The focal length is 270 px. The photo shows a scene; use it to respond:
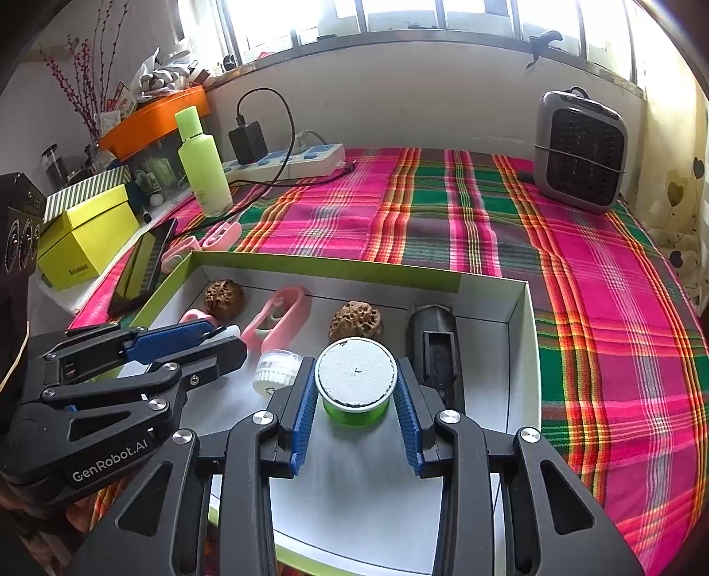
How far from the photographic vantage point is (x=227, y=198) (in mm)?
319

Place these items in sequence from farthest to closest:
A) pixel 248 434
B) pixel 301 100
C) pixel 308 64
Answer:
1. pixel 301 100
2. pixel 308 64
3. pixel 248 434

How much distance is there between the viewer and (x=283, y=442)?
0.239 feet

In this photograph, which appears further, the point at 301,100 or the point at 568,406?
the point at 301,100

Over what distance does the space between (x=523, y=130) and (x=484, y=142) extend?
3.26 inches

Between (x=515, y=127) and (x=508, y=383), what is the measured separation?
47.1 centimetres

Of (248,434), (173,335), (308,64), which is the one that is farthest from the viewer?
(308,64)

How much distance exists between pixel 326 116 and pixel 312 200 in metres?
0.288

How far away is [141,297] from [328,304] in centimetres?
20.5

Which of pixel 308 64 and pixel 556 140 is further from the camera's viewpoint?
pixel 308 64

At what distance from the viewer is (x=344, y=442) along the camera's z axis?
0.117 meters

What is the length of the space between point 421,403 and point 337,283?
98 millimetres

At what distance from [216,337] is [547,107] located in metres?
0.359

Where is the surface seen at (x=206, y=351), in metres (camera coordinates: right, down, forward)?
(-0.070, 0.026, 0.116)

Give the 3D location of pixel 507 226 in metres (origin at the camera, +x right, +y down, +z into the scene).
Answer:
(0.140, -0.065, 0.212)

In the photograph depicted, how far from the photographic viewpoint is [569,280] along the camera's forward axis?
0.159 metres

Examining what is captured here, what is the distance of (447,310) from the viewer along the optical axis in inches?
5.36

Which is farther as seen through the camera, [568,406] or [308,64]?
[308,64]

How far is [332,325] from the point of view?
139 millimetres

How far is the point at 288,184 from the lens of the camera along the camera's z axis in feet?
1.034

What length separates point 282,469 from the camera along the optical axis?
6.6cm

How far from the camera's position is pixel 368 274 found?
0.154 meters

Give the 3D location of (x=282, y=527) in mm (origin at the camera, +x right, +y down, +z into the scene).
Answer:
(-32, 107, 90)
